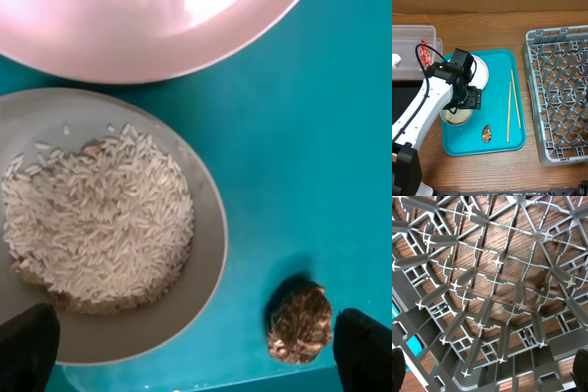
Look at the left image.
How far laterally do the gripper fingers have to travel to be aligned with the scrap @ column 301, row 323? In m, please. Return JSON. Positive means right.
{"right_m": 0.056}
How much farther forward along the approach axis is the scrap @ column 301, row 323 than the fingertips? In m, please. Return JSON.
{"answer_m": 0.071}
